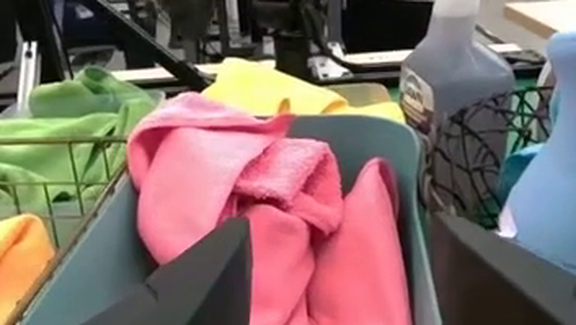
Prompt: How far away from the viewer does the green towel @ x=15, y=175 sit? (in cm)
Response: 40.5

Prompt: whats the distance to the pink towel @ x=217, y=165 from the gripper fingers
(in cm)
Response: 20.8

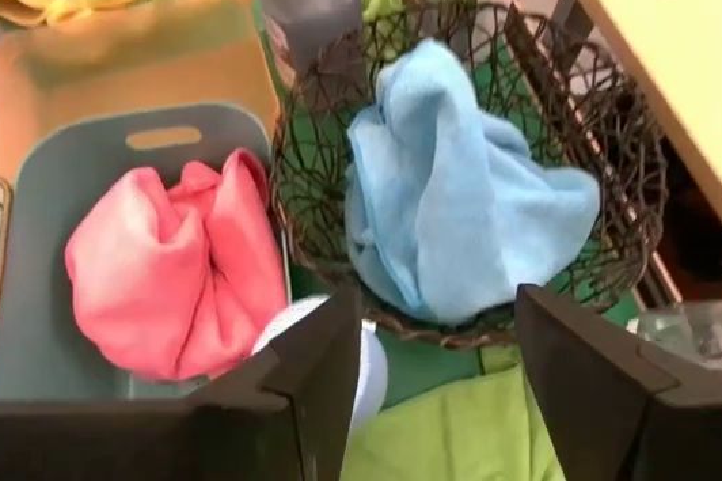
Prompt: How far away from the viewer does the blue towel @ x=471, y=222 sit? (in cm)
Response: 25.9

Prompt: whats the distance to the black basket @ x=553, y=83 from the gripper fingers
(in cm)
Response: 39.9

